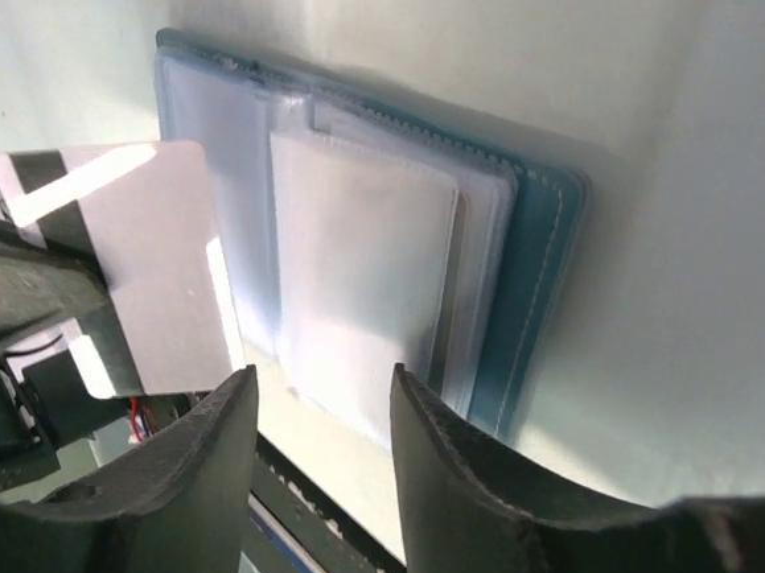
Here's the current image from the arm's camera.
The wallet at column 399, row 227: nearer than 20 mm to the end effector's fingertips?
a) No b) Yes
a
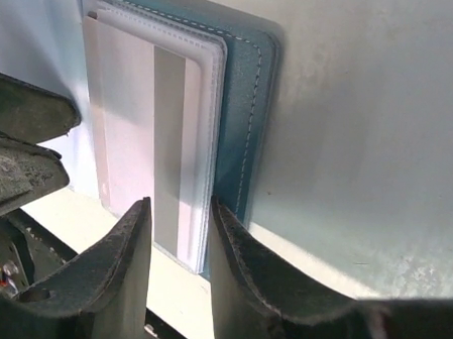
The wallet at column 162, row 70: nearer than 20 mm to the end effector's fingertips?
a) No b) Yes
a
